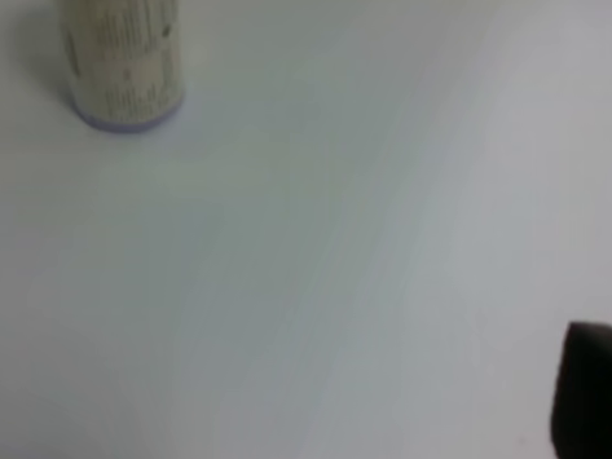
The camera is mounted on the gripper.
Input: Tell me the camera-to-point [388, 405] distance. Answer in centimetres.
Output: 37.8 cm
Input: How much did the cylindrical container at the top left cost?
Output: can't tell from the photo
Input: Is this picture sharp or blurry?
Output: The picture is blurry, with soft edges and no fine detail.
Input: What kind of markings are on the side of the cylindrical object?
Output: blurry dark printed marks
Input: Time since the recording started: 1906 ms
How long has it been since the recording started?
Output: It has been 1906 ms since the recording started.
